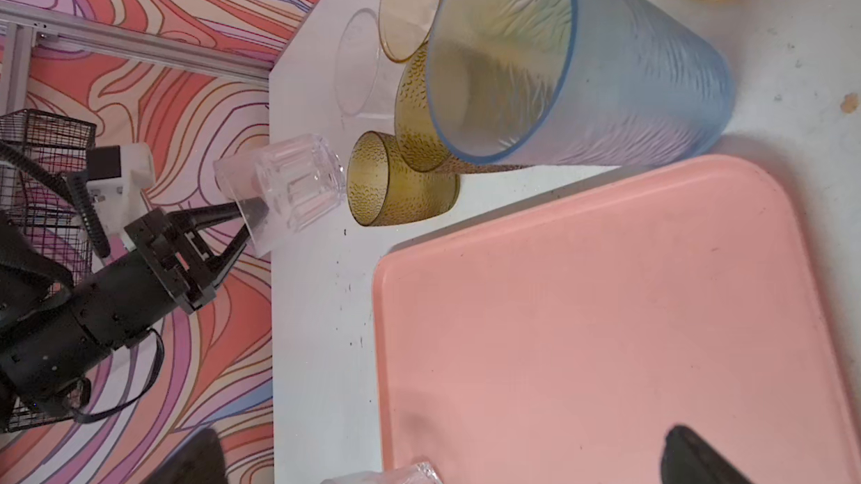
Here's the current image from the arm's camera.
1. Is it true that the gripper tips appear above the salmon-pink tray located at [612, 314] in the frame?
no
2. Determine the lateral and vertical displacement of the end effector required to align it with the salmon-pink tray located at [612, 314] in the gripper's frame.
10.3 centimetres to the right / 10.3 centimetres down
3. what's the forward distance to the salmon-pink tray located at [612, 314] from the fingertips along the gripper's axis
16.0 centimetres
